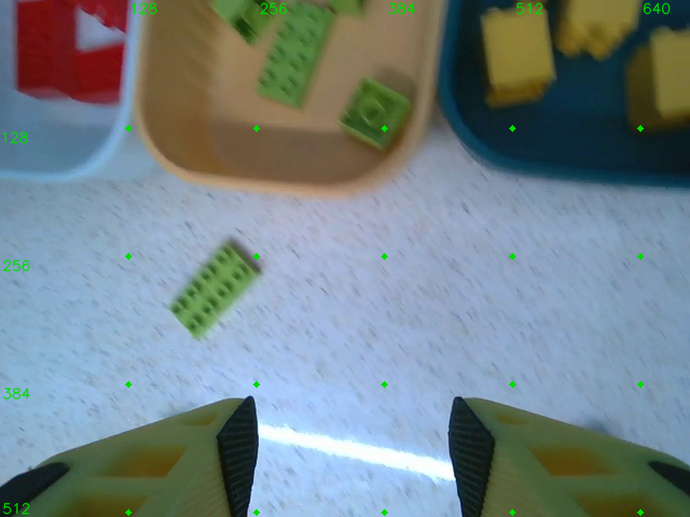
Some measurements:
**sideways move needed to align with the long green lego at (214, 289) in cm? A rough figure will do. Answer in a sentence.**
I need to move sideways to line up with the long green lego at (214, 289), and the move is 9 cm left.

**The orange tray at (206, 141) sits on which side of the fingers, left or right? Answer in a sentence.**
To grasp the orange tray at (206, 141), the jaws have to slide left.

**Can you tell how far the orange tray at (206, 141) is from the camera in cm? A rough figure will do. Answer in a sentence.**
The distance from the camera to the orange tray at (206, 141) is 29 cm.

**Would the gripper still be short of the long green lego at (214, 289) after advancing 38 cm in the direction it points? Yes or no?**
no

